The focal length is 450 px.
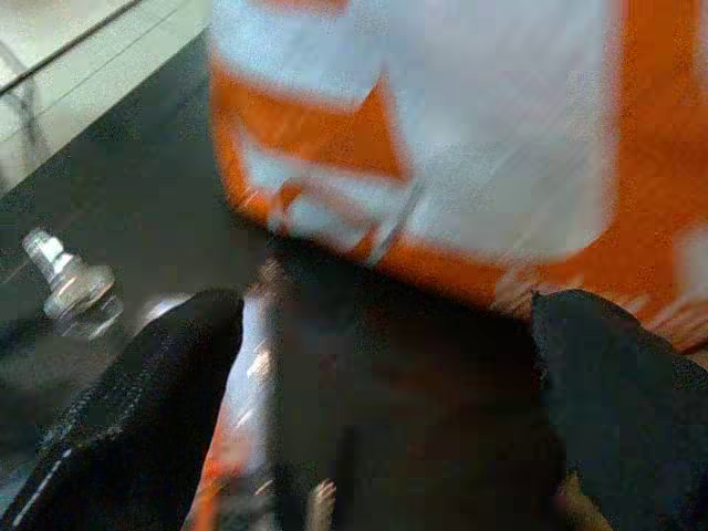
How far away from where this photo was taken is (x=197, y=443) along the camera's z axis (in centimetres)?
7.4

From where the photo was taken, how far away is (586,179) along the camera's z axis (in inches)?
4.80

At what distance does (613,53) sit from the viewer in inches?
3.82

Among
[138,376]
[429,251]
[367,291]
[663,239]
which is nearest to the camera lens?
[138,376]

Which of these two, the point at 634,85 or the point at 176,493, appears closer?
the point at 176,493

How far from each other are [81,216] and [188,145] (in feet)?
0.222

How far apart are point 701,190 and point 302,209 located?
0.444 feet

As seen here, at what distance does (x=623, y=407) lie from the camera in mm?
72

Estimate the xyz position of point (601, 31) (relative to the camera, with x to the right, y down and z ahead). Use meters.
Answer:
(0.053, -0.049, 0.095)

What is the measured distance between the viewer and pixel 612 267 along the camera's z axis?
143mm

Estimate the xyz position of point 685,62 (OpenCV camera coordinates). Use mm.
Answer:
(69, -41, 93)

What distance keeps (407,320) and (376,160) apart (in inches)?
3.81

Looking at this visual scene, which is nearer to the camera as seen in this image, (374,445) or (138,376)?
(138,376)

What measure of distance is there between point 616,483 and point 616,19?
0.090 m

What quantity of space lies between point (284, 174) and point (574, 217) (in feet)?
0.353

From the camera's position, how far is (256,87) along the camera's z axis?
0.509 feet

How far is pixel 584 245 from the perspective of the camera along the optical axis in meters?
0.140

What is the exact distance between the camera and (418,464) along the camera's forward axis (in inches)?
7.62

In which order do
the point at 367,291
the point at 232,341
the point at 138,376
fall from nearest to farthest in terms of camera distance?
the point at 138,376 → the point at 232,341 → the point at 367,291

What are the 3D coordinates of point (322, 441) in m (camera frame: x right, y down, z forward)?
(-0.013, 0.078, 0.191)

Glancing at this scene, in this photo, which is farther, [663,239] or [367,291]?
[367,291]

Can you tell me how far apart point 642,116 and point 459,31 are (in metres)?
0.047

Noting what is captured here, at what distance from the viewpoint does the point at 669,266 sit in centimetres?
13.4
